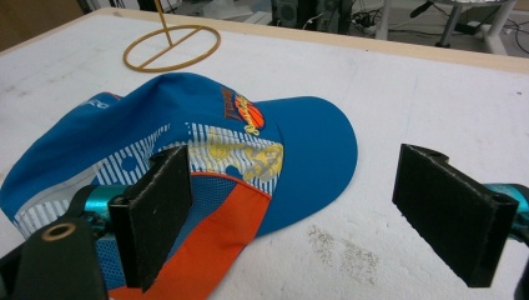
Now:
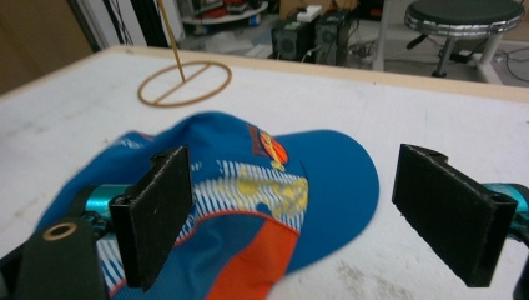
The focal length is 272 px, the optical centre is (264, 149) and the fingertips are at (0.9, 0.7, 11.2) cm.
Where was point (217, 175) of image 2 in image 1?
[187, 138]
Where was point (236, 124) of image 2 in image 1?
[209, 86]
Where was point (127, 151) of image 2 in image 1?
[94, 111]
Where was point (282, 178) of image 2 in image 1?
[255, 142]
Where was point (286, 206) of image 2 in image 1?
[258, 171]
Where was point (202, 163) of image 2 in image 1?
[171, 124]
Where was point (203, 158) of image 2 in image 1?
[172, 119]
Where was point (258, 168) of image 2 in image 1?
[230, 131]
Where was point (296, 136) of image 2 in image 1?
[276, 102]
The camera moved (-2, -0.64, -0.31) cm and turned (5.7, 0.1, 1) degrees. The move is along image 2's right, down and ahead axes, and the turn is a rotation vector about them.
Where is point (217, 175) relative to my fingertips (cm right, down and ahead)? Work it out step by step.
In image 1: (187, 138)
Lens distortion: small
With the camera's turn undone = (187, 138) rotated by (-5.7, -0.1, -1) degrees = (186, 166)
Parallax in x = 186 - 217 = -31 px
Pixels from centre = 186 - 264 = -78 px
Depth = (focal length * move right - pixels from centre * move ahead) / parallax = (272 * (-2) - (-78) * (-0.31)) / (-31) = (-544 - 24.18) / (-31) = -568.18 / (-31) = 18.3 cm
Right of the camera = (x - centre x) * depth / focal length = (217 - 264) * 18.3 / 272 = -3.2 cm
Down from the camera = (y - centre y) * depth / focal length = (175 - 149) * 18.3 / 272 = 1.7 cm
Offset = (right, down, depth) - fingertips = (-3.2, 1.7, 18.3) - (0.9, 0.7, 11.2) = (-4.1, 1.0, 7.1) cm
Is that point where the fingertips would close? no
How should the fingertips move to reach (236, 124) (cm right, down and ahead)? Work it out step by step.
In image 1: (209, 86)
Lens distortion: small
With the camera's turn undone = (209, 86) rotated by (-5.7, -0.1, -1) degrees = (209, 115)
Parallax in x = 209 - 236 = -27 px
Pixels from centre = 209 - 264 = -55 px
Depth = (focal length * move right - pixels from centre * move ahead) / parallax = (272 * (-2) - (-55) * (-0.31)) / (-27) = (-544 - 17.05) / (-27) = -561.05 / (-27) = 20.8 cm
Right of the camera = (x - centre x) * depth / focal length = (236 - 264) * 20.8 / 272 = -2.1 cm
Down from the camera = (y - centre y) * depth / focal length = (124 - 149) * 20.8 / 272 = -1.9 cm
Offset = (right, down, depth) - fingertips = (-2.1, -1.9, 20.8) - (0.9, 0.7, 11.2) = (-3.0, -2.6, 9.6) cm
Is that point where the fingertips would close? no
